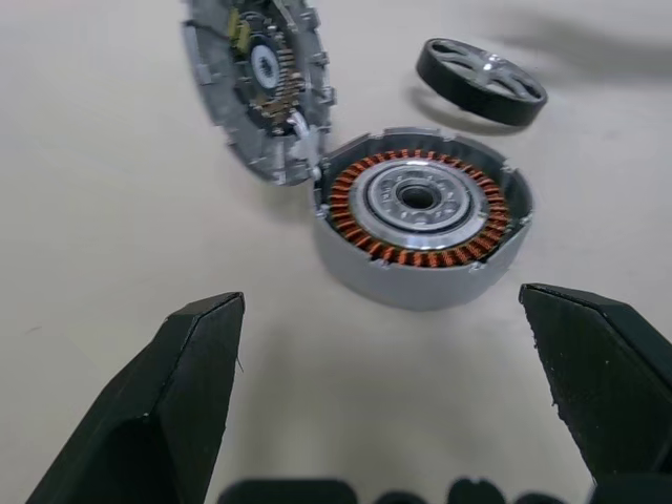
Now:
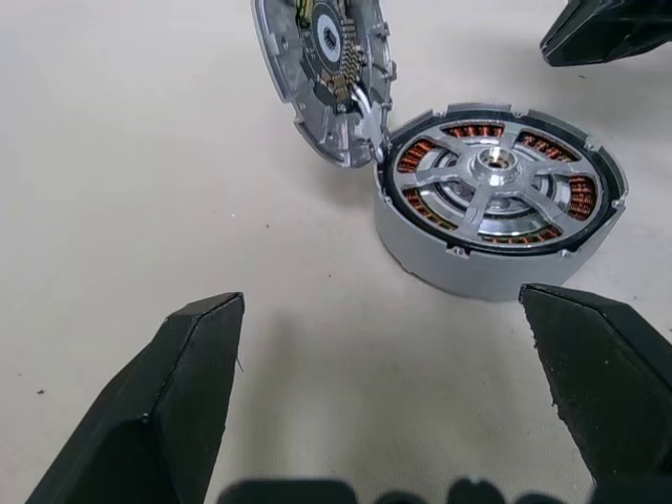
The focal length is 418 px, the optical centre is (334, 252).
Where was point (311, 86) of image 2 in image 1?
[244, 111]
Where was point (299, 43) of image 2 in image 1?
[233, 72]
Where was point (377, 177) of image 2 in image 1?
[313, 195]
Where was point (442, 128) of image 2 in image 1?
[377, 150]
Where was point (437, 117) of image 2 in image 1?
[373, 139]
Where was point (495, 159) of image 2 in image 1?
[423, 179]
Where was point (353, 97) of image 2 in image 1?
[289, 120]
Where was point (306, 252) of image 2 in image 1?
[247, 266]
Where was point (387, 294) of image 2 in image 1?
[323, 305]
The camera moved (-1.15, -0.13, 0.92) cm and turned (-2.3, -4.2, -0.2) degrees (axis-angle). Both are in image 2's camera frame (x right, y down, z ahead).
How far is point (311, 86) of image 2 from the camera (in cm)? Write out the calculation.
In image 1: (244, 111)
Lens distortion: small
With the camera's turn undone = (244, 111) rotated by (2.3, 4.2, 0.2) degrees = (275, 94)
Parallax in x = 275 − 311 = -36 px
Pixels from centre = 275 − 334 = -59 px
Depth = (focal length × move right − pixels from centre × move ahead) / parallax = (418 × (-1.15) − (-59) × 0.92) / (-36) = (-480.7 − (-54.28)) / (-36) = -426.42 / (-36) = 11.8 cm
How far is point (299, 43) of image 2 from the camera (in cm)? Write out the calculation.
In image 1: (233, 72)
Lens distortion: small
With the camera's turn undone = (233, 72) rotated by (2.3, 4.2, 0.2) degrees = (264, 54)
Parallax in x = 264 − 299 = -35 px
Pixels from centre = 264 − 334 = -70 px
Depth = (focal length × move right − pixels from centre × move ahead) / parallax = (418 × (-1.15) − (-70) × 0.92) / (-35) = (-480.7 − (-64.4)) / (-35) = -416.3 / (-35) = 11.9 cm
